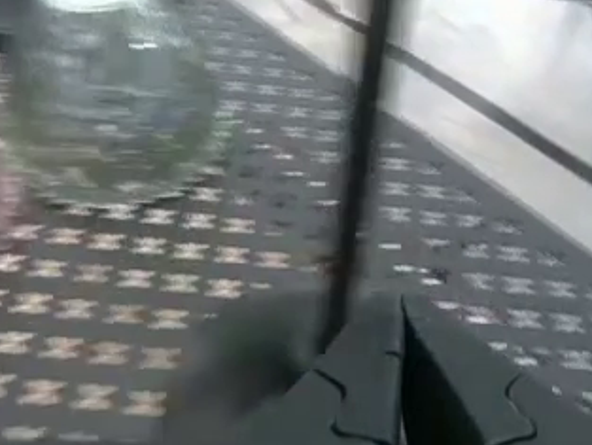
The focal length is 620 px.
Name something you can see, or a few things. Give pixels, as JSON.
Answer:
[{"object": "black candle stick holder", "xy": [369, 95]}]

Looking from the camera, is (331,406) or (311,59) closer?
(331,406)

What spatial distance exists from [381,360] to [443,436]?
0.012 metres

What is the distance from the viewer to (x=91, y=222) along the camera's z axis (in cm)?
17.3

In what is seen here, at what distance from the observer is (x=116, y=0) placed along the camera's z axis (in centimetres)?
16.0

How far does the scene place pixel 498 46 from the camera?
2224mm

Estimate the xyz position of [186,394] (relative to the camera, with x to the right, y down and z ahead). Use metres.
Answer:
(-0.024, 0.038, 0.139)

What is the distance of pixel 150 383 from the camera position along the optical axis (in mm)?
140

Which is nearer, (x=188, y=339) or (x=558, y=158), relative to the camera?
(x=188, y=339)

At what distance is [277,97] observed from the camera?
0.721ft

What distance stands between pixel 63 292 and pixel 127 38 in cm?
6.7

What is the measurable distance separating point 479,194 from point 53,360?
0.129 meters

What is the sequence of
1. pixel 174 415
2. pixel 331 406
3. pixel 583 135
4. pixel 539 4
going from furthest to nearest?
pixel 539 4 > pixel 583 135 > pixel 174 415 > pixel 331 406

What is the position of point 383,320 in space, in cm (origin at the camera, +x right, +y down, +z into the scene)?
(1.3, 1.4, 8.9)

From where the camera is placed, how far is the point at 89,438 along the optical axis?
0.428 ft

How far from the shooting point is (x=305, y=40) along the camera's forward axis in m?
2.132

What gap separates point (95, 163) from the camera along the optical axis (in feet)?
0.566

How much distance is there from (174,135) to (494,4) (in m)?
2.596
